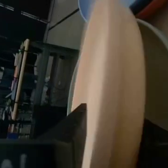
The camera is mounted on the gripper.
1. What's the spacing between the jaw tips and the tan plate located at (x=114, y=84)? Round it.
Something like 4 centimeters.
